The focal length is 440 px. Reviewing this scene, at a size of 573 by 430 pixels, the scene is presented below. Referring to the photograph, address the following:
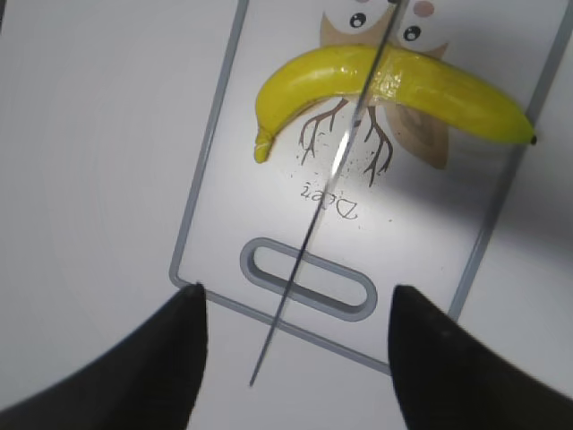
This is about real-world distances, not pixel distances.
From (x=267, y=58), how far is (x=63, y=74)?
0.182 metres

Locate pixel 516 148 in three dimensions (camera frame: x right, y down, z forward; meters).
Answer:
(0.151, -0.036, 0.294)

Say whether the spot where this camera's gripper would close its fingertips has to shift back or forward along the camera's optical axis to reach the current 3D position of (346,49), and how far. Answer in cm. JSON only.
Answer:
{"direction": "forward", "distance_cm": 16.1}

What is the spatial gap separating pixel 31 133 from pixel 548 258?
425 millimetres

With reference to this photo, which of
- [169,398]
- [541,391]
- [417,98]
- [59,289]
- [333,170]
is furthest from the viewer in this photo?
[59,289]

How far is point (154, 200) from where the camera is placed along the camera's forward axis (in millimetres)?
370

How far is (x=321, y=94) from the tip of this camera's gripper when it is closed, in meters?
0.202

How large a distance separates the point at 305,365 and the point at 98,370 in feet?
0.986

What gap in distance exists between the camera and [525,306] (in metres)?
0.309

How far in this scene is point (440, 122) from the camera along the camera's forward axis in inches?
11.86

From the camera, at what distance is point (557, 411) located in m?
0.064

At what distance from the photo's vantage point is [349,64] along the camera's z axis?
279mm

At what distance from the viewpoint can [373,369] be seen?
0.342 m

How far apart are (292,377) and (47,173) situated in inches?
10.90

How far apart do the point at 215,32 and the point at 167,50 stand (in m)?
0.042

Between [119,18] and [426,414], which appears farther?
[119,18]

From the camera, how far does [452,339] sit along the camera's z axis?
8.8cm

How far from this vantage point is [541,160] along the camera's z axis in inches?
11.51

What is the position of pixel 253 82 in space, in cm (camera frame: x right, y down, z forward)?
(-2.6, -8.9, 33.1)

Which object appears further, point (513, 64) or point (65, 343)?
point (65, 343)

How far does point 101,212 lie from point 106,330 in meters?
0.108

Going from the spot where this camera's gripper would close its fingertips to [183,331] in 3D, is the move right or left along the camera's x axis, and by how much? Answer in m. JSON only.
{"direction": "left", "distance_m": 0.026}

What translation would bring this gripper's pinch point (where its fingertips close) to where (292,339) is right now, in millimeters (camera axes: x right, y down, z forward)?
(1, 79, 236)

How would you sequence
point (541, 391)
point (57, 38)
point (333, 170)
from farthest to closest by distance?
point (57, 38) → point (333, 170) → point (541, 391)

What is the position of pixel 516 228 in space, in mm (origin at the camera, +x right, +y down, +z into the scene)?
(155, 18, 303)

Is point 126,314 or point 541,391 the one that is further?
point 126,314

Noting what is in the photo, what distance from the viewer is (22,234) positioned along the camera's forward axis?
410 mm
